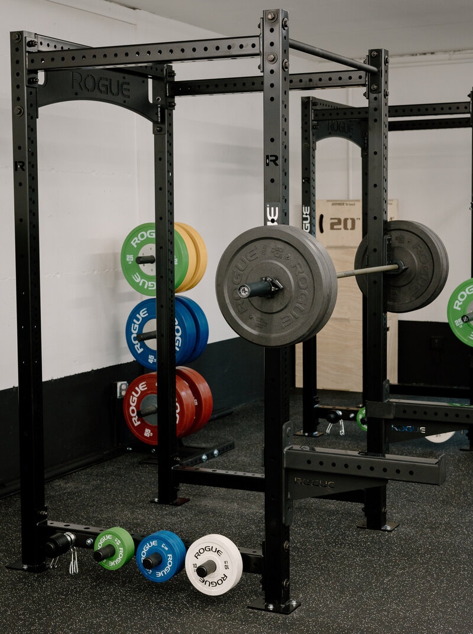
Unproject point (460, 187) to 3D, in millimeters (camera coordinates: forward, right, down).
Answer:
(6531, 1917, -1114)

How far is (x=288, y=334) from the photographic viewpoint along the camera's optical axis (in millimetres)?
2344

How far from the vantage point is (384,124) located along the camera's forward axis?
3.30 metres

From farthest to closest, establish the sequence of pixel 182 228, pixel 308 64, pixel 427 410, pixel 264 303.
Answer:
pixel 308 64
pixel 182 228
pixel 427 410
pixel 264 303

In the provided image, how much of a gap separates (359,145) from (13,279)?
2.62 m

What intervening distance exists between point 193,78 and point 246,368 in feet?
7.55

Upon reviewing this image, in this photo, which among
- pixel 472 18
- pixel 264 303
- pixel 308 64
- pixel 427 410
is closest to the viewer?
pixel 264 303

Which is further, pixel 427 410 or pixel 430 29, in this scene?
pixel 430 29

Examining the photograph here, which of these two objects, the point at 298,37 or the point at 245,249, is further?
the point at 298,37

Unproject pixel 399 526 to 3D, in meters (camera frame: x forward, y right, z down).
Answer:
(3.54, 0.76, 0.98)

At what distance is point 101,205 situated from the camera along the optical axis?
4.63 metres

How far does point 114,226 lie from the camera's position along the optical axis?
4.75 metres

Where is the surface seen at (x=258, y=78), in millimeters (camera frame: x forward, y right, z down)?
(3502, 99, -1094)

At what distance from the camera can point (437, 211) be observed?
6.63 meters

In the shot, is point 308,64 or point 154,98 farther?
point 308,64

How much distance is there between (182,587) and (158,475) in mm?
991

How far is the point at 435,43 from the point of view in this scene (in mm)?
6051

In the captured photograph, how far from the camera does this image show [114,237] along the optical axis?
4.75 m

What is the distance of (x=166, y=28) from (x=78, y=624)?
12.9ft

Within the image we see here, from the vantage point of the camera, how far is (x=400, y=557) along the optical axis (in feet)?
10.4

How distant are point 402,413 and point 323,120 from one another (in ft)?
7.27

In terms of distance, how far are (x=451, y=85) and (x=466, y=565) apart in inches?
180

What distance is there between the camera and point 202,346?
178 inches
